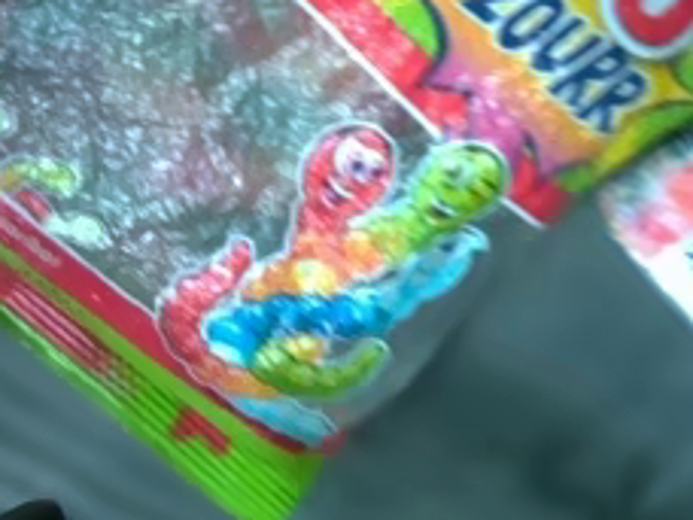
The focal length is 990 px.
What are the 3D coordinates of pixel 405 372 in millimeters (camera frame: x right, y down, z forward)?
(13, 23, 207)

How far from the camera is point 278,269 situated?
195 mm

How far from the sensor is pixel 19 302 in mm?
215

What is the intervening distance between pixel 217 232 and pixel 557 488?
112 millimetres

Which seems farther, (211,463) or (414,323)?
(211,463)

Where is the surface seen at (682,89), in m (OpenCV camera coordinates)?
(0.063, -0.032, 0.179)

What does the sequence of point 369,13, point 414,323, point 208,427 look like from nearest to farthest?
point 369,13 → point 414,323 → point 208,427

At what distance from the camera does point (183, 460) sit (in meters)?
0.225

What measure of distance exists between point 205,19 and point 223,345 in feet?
0.205

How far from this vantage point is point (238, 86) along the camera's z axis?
7.27 inches

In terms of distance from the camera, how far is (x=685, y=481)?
0.236m

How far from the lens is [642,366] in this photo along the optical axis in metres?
0.229

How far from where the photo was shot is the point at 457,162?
181 mm

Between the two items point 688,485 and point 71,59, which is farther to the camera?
point 688,485

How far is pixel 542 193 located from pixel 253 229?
0.178 ft

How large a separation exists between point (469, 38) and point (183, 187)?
5.9cm

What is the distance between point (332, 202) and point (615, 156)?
5.4cm

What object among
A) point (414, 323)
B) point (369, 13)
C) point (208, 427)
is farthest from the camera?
point (208, 427)

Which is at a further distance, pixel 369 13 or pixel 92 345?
pixel 92 345

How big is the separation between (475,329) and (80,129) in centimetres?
9.5

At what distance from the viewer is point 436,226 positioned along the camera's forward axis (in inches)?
7.32

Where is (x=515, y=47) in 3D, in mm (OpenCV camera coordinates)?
(30, -38, 174)

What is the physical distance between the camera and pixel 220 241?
0.195 meters
